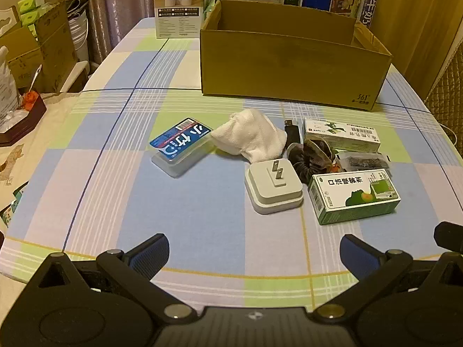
Query: In a per-half count of items, which half's total, right or left, does the dark scrunchie not add to?
Result: Left.
Query: In a copy of this image mirrored top-to-bottom, is the white plug adapter to the right or left of the black packet at (x=365, y=161)?
Result: Left.
Query: Cutting the print down the middle and keeping only the right piece, would you still have most of the green medicine box at (x=354, y=196)?
Result: Yes.
Query: Suppose the image is cut in two down the middle and only the left piece is saved. Is the dark scrunchie in the saved piece?
Result: No.
